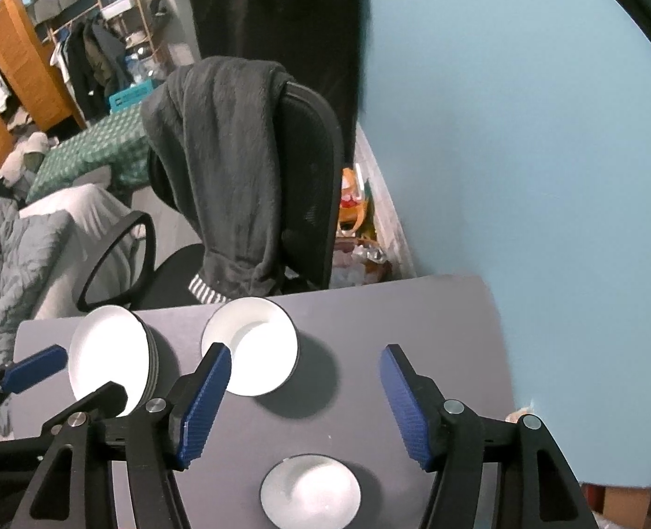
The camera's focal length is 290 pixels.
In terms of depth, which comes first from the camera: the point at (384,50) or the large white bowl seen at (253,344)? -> the large white bowl seen at (253,344)
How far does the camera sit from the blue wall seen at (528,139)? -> 24.8 centimetres
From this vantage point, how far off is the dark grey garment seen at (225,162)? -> 41.6 centimetres
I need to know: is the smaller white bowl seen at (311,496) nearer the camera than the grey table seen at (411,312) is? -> yes
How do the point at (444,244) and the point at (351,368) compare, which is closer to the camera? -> the point at (351,368)
